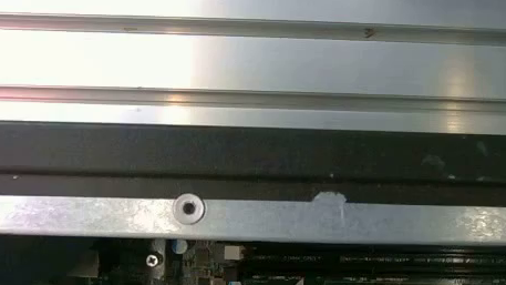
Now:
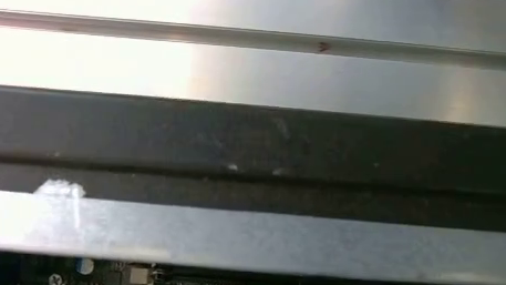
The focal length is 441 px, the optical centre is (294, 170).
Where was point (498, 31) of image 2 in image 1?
out of view
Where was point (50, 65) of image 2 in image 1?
[120, 65]
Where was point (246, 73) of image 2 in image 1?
[301, 62]
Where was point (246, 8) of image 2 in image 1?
[297, 0]
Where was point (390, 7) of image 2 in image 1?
out of view
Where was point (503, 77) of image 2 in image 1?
out of view
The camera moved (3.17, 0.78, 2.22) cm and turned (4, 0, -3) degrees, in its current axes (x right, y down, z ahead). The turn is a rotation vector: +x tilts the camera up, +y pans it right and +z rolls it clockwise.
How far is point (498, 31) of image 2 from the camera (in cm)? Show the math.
In image 1: out of view, so can't triangulate
Depth ≈ 23.5 cm
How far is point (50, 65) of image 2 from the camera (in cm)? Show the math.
In image 1: (120, 65)
Lens distortion: small
With the camera's turn undone = (120, 65) rotated by (-4, 0, 3) degrees = (127, 88)
Disparity in x = 127 - 50 = 77 px
Pixels from centre = 127 - 294 = -167 px
Depth = (focal length * move right - pixels from centre * move ahead) / disparity = (441 * 3.17 - (-167) * 2.22) / 77 = (1397.97 - (-370.74)) / 77 = 1768.71 / 77 = 23.0 cm
